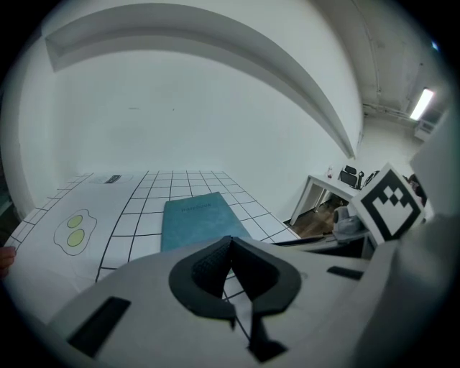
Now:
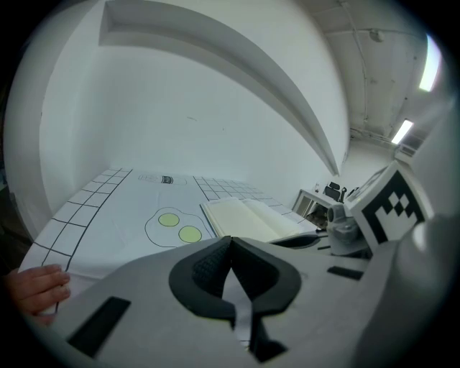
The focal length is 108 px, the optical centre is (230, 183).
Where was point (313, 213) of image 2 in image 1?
[327, 201]
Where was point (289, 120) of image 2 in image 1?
[276, 87]
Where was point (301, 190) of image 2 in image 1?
[309, 177]
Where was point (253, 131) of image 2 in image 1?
[219, 104]
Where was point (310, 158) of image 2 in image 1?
[318, 137]
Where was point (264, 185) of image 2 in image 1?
[253, 174]
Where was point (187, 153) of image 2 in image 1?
[137, 146]
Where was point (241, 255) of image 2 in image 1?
on the gripper
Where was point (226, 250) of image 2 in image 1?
on the gripper
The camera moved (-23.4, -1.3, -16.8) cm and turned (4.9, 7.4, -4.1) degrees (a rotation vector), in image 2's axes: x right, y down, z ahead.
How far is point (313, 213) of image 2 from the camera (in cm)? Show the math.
Same point in image 1: (327, 201)
Lens distortion: too large to triangulate
Depth ≈ 267.2 cm
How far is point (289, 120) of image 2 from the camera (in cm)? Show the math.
Same point in image 1: (276, 87)
Lens distortion: too large to triangulate
Depth ≈ 78.1 cm
